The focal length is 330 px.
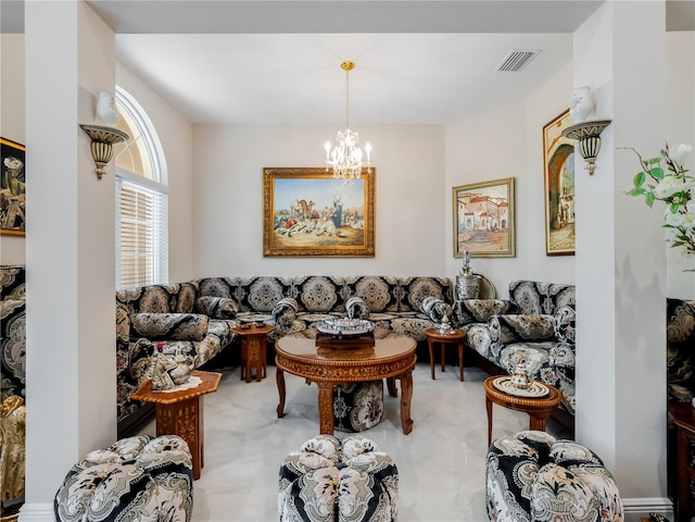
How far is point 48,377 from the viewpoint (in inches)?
63.6

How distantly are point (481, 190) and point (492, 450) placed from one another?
3818 mm

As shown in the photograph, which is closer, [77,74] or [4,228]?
[77,74]

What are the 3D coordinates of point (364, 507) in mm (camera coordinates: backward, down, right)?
(-1303, 969, 66)

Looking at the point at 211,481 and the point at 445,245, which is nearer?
the point at 211,481

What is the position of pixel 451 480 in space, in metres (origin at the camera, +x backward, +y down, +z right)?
(-1.99, 1.31, 0.62)

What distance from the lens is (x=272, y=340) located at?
13.2ft

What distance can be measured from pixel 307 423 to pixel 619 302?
2267mm

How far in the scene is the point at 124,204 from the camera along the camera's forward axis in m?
3.77

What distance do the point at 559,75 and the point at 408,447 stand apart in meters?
3.98

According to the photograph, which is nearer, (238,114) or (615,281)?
(615,281)

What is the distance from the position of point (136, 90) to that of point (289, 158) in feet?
6.81

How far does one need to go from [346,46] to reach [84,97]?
7.42 ft

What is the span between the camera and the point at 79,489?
4.36 feet

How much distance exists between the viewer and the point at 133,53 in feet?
10.5

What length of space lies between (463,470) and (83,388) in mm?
2199

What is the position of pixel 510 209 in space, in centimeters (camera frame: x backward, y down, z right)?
(-436, -68, 215)

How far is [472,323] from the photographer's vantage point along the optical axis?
3873 mm

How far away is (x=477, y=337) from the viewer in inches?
136

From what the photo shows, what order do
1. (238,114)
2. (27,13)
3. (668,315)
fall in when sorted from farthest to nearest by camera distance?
(238,114)
(668,315)
(27,13)

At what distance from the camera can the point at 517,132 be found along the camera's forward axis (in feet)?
14.1

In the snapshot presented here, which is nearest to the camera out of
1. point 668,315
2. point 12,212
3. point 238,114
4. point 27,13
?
point 27,13

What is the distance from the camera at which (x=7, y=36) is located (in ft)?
7.83
